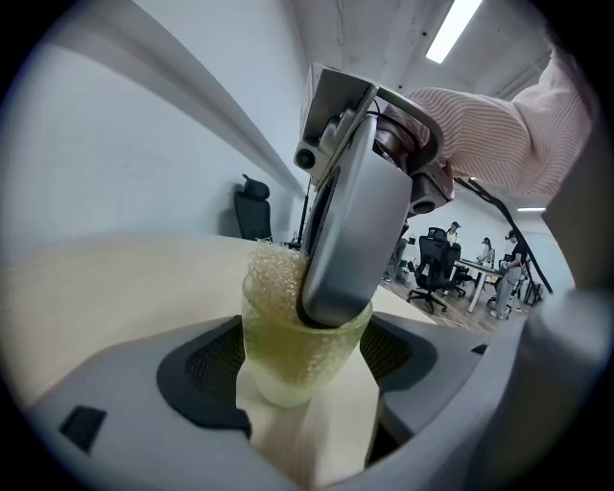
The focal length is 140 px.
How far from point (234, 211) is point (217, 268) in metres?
0.968

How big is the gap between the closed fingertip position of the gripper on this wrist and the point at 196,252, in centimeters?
40.4

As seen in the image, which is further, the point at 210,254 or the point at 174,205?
the point at 174,205

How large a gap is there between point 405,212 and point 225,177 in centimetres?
113.3

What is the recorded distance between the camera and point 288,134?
1.426m

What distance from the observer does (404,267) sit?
278.4 centimetres

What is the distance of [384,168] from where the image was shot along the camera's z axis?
0.067 m

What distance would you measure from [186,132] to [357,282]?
3.060 feet

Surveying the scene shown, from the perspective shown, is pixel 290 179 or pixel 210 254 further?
pixel 290 179

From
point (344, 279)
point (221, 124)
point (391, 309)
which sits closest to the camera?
point (344, 279)

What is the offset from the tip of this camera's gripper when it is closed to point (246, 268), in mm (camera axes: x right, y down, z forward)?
(-148, 8, 231)

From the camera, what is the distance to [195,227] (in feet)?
2.500

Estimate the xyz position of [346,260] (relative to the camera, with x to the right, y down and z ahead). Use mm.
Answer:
(20, 8, 64)

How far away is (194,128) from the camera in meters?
0.523

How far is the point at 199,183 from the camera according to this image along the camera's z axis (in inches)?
27.68

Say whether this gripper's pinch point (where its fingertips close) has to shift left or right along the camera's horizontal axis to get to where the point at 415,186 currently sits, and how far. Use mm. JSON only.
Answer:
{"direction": "right", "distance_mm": 97}

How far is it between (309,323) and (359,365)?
137mm

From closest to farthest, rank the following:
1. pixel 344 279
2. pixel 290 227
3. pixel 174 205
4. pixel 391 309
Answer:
pixel 344 279 < pixel 391 309 < pixel 174 205 < pixel 290 227

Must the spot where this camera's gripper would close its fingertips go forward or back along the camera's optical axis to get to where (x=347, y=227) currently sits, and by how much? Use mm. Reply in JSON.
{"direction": "back", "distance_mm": 45}

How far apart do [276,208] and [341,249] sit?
2147 mm

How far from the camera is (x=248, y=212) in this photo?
3.427 feet

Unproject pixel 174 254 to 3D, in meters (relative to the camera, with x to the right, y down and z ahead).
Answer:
(-0.338, 0.030, 0.306)

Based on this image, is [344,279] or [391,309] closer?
[344,279]

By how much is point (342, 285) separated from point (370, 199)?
4.3 centimetres

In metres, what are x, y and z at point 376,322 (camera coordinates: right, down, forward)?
(0.040, 0.044, 0.069)

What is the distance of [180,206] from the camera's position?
0.623 m

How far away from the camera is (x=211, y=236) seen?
589mm
